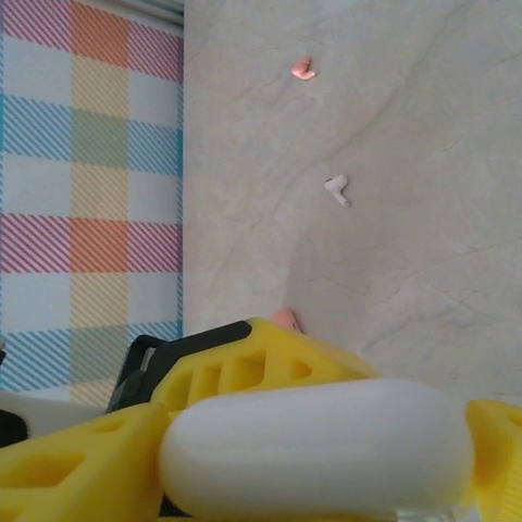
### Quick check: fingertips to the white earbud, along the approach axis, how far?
Around 328 millimetres

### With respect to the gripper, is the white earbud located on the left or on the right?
Right

